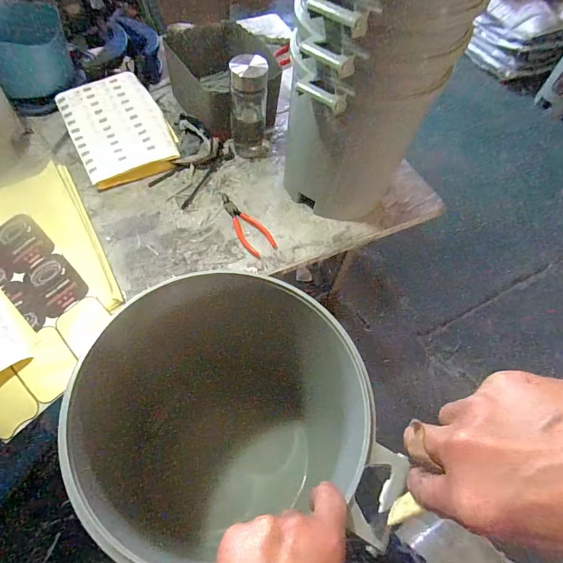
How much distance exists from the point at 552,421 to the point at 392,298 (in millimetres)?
1229

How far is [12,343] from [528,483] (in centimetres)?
62.6

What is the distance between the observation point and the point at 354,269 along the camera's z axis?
135.6 cm

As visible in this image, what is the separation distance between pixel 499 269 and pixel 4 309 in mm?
1766

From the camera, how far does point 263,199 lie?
750 millimetres

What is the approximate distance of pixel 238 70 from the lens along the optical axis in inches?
26.13

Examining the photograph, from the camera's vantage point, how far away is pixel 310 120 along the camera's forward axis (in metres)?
0.584

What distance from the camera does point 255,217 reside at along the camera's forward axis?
0.719 meters

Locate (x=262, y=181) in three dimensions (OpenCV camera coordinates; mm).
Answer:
(-42, -209, 776)

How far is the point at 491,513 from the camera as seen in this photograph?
0.152m

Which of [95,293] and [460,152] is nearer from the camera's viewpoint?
[95,293]

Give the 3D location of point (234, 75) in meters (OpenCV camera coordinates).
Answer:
(-0.086, -0.370, 0.669)

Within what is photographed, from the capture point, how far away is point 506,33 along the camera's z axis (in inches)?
81.46

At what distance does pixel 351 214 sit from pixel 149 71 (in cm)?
62.6

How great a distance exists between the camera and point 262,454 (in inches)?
18.38

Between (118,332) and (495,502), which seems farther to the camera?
(118,332)

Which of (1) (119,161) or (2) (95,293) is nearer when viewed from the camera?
(2) (95,293)

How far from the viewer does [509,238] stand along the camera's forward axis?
5.393 feet

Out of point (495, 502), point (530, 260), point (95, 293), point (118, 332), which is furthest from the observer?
point (530, 260)

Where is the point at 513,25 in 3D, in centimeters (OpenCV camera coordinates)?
(119.0, -132.7, 202.9)

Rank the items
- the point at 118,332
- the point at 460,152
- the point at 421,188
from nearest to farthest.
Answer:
1. the point at 118,332
2. the point at 421,188
3. the point at 460,152

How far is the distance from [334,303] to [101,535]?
109.3 cm

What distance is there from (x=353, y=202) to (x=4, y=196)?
2.186 ft
